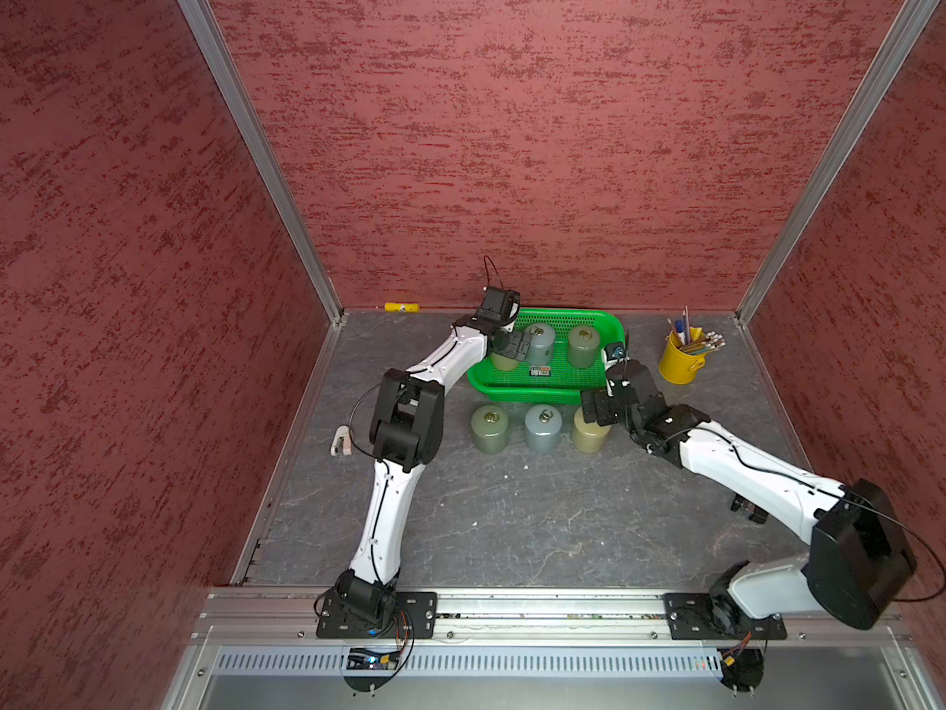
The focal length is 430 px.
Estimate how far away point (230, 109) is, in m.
0.82
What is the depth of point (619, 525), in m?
0.86
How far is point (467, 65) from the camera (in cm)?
77.9
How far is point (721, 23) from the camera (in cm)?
73.3
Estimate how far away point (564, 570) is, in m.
0.80
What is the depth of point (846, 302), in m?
0.89
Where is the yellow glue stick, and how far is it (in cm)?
(405, 307), 124.6 cm
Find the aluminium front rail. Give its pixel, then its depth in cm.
(474, 636), 74.4 cm
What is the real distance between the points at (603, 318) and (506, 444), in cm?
40.4
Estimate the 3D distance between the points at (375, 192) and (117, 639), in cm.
88.8
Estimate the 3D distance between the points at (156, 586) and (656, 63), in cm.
120.6
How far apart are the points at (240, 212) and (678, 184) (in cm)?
92.5
